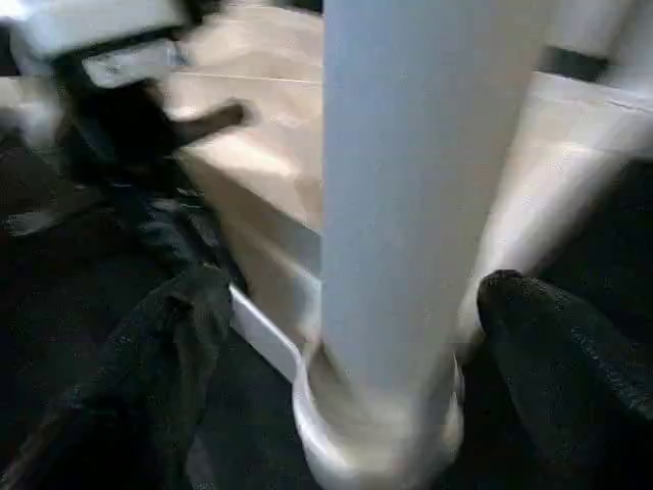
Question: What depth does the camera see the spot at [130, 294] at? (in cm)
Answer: 22.6 cm

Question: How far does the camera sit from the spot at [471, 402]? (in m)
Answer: 0.174 m

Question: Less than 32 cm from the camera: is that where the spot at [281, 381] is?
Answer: yes

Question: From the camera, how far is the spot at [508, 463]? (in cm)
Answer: 15.6 cm

